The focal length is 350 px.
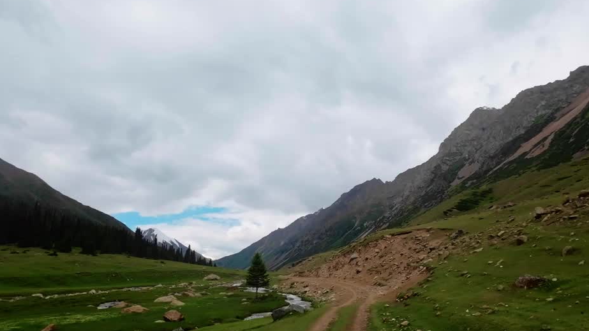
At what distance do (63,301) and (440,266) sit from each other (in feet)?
239

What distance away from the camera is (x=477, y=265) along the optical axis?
41.7 meters

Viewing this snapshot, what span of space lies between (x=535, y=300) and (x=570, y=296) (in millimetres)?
2351

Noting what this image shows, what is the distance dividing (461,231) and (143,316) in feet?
199

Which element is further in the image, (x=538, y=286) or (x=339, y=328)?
(x=339, y=328)

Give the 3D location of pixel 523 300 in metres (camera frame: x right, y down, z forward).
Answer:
(18.05, 10.60, 25.95)

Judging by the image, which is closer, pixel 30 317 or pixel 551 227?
pixel 551 227

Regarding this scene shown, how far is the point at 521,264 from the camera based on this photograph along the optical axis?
34.8 m

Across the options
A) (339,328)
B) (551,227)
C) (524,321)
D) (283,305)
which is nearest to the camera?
(524,321)

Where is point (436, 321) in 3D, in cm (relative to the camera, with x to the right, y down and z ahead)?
(1179, 1295, 2775)

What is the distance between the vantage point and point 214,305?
231 feet

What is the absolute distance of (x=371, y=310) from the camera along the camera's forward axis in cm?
4081

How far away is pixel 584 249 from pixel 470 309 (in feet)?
45.2

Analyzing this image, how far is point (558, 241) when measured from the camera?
36043 mm

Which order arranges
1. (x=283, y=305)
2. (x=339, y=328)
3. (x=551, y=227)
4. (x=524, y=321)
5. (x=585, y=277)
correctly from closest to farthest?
(x=524, y=321), (x=585, y=277), (x=339, y=328), (x=551, y=227), (x=283, y=305)

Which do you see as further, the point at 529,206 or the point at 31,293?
the point at 31,293

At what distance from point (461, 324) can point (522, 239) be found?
2392cm

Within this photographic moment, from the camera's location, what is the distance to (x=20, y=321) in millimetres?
52544

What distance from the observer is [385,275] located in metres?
72.3

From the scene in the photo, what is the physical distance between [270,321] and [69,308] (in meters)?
42.7

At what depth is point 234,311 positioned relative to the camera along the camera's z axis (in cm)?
6361

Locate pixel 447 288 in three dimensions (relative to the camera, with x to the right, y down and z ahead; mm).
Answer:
(17566, 14139, 38386)

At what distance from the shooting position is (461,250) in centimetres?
5312
